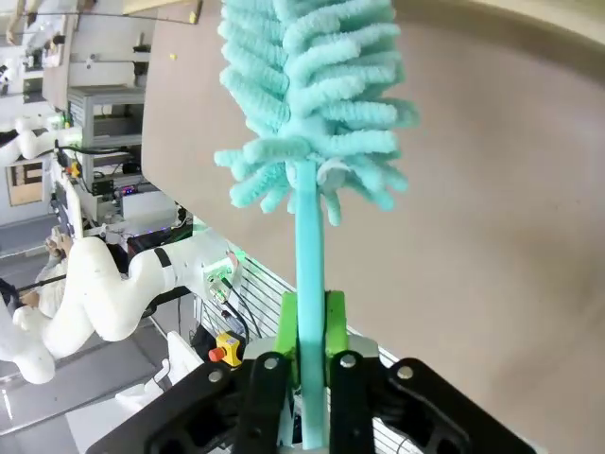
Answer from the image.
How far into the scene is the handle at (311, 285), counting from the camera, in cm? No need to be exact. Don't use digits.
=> Twelve centimetres.
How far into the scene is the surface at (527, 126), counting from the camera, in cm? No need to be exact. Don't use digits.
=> Twenty-eight centimetres.
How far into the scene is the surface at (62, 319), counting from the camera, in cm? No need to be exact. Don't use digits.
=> Sixty-nine centimetres.
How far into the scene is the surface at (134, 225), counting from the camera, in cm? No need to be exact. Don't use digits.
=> Two hundred thirty-one centimetres.
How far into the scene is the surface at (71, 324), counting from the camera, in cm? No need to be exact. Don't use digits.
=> Sixty-nine centimetres.
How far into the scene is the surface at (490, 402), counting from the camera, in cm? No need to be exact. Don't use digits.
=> Thirty-six centimetres.
